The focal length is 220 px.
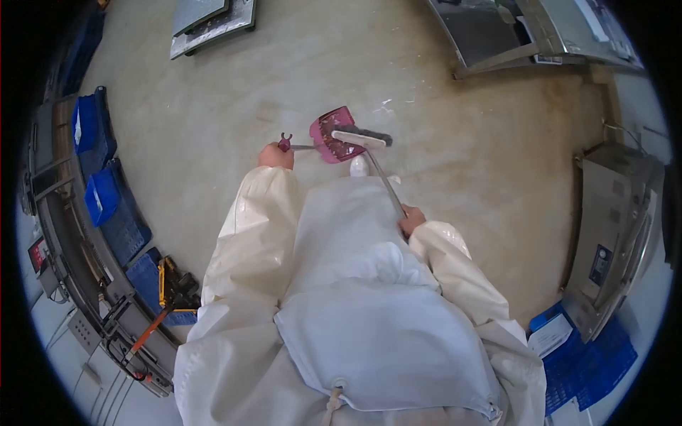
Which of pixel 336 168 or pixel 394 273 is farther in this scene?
pixel 336 168

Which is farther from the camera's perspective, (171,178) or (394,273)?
(171,178)

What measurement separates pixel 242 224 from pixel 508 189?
1473 mm

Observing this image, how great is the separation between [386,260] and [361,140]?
2.639 feet

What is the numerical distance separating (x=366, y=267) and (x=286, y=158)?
27.9 cm

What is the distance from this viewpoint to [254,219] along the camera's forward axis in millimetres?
335

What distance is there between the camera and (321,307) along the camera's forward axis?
23.3 cm

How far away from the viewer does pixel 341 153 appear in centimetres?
113.9

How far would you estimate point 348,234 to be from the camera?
43.2 centimetres

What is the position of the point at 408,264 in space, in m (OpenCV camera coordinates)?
(0.107, 0.087, 0.365)

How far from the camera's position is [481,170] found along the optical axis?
44.08 inches

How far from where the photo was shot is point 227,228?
0.344m

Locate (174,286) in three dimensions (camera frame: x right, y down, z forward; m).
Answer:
(-1.626, 0.677, 1.491)

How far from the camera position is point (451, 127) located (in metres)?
1.056

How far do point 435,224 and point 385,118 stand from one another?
2.745 ft

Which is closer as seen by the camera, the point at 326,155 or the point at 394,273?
the point at 394,273

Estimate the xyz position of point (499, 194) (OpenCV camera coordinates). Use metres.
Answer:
(0.964, -0.129, 1.135)

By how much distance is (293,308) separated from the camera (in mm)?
245

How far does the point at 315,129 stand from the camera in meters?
1.027

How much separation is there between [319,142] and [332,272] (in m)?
0.855

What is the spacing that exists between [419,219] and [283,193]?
13.12 inches
